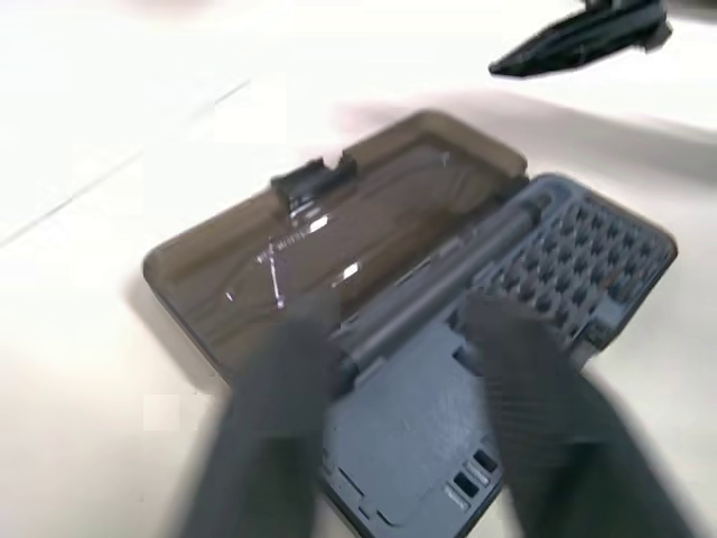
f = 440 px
which one is more distant the surface at <372, 439> or the surface at <704, 304>

the surface at <704, 304>

Tell me whether the surface at <42, 430> is closer to the camera than the surface at <344, 258>. (yes/no)

yes

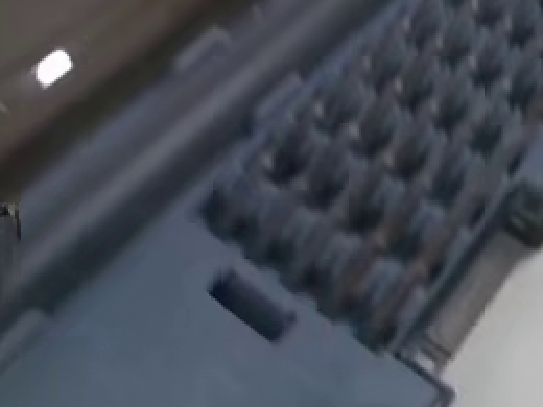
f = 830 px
Tell me whether the surface at <214, 34> is closer to the camera than the surface at <253, 370>. (yes/no)

no

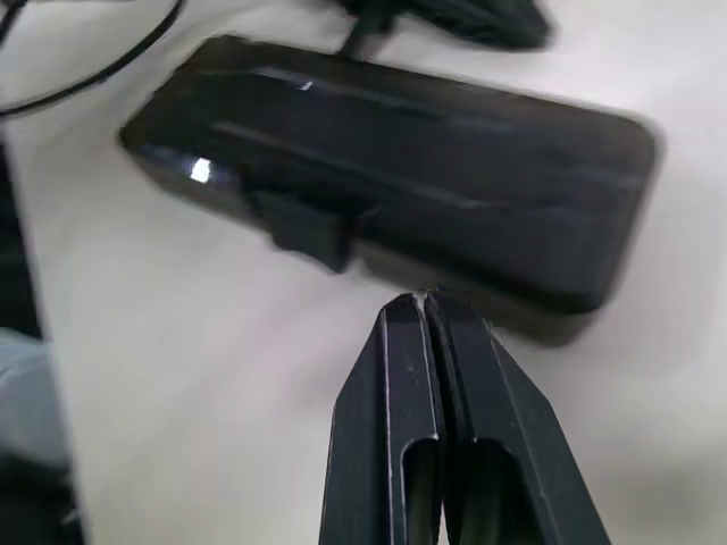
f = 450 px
Tell me whether the surface at <635, 209> is closer to the camera than the surface at <375, 39>. (yes/no)

yes

